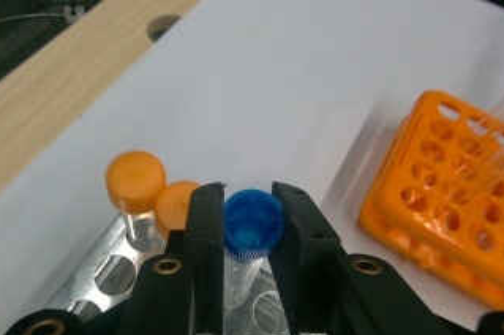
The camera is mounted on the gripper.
**Question:** If you widened the canvas to add room next to the blue cap at (253, 209) on the side away from the orange cap at (136, 174), which edge would you extend, right or left?
**Answer:** Right

**Question:** If you scanned the image starting at its right edge, which would you reach last, the orange cap at (136, 174) or the blue cap at (253, 209)?
**Answer:** The orange cap

